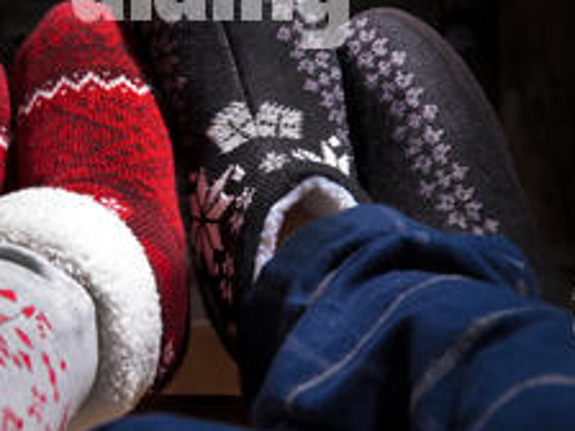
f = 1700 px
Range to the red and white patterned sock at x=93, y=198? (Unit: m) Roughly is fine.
The range from the camera to the red and white patterned sock at x=93, y=198 is 1.10 m.
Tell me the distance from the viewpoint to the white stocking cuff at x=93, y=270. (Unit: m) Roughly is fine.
The white stocking cuff at x=93, y=270 sits 0.96 m from the camera.
